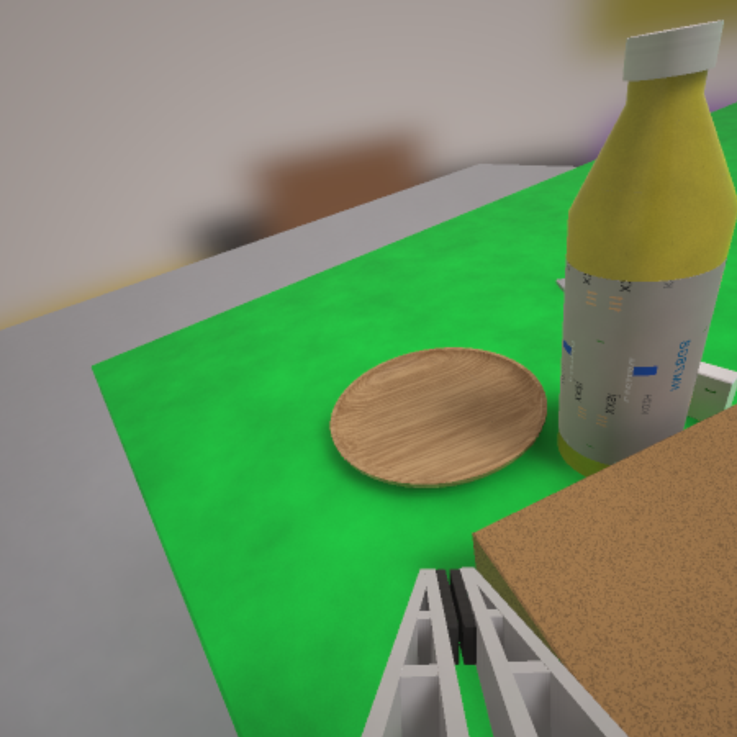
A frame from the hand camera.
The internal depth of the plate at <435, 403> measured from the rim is 1.1 cm.
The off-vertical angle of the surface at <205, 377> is 90°.
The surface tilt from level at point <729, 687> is 0°.
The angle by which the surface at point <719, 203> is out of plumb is 26°.
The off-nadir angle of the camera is 59°.
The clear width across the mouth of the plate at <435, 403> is 14.3 cm.
